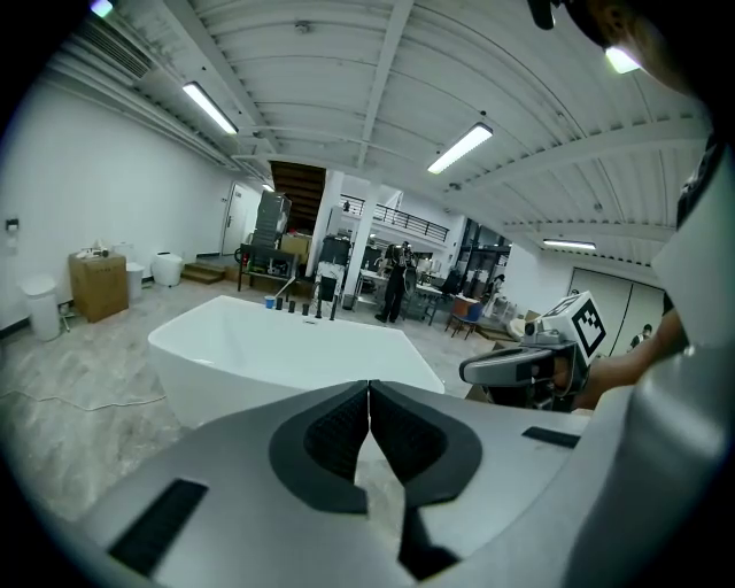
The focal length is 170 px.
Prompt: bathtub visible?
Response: Yes.

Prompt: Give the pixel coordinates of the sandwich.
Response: Not in the image.

